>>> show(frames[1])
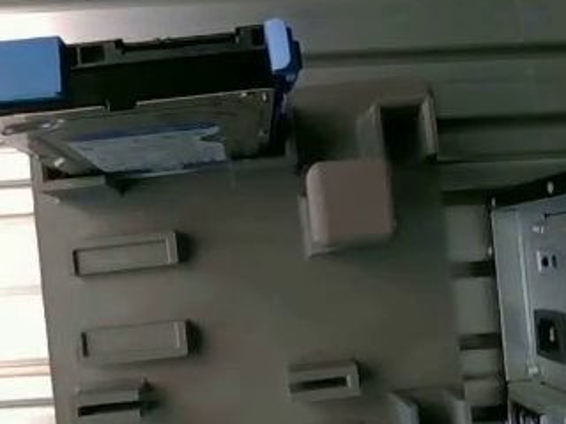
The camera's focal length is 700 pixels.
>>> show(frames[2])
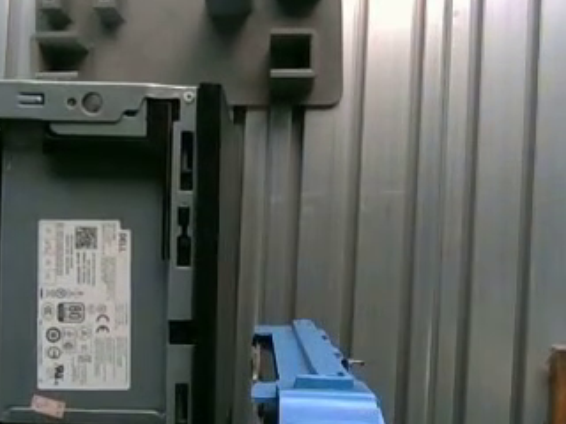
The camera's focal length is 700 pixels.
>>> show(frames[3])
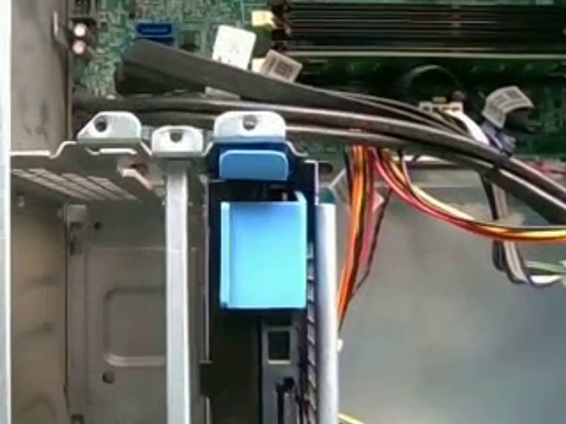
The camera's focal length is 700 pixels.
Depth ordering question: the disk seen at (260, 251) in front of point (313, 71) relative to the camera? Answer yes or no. yes
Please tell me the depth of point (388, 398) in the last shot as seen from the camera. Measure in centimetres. 33 centimetres
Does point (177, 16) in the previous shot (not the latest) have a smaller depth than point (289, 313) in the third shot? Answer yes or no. no
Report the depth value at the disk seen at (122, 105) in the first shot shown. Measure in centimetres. 23 centimetres
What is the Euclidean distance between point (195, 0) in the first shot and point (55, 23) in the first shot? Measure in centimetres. 8 centimetres
